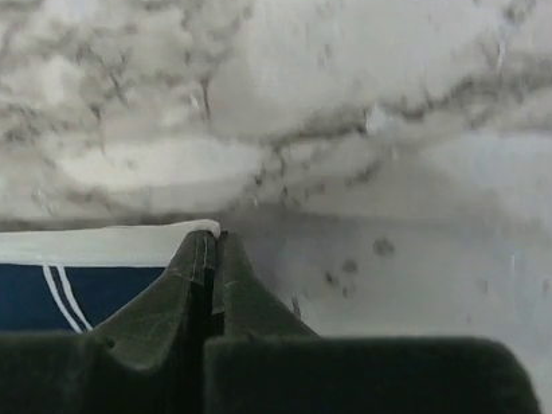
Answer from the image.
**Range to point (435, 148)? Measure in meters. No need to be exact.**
0.15 m

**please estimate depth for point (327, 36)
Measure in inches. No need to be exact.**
6 in

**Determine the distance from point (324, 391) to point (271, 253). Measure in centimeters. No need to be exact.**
14 cm

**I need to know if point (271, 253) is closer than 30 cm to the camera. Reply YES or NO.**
YES

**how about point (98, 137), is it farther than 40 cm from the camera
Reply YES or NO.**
NO

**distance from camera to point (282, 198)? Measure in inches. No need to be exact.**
6 in

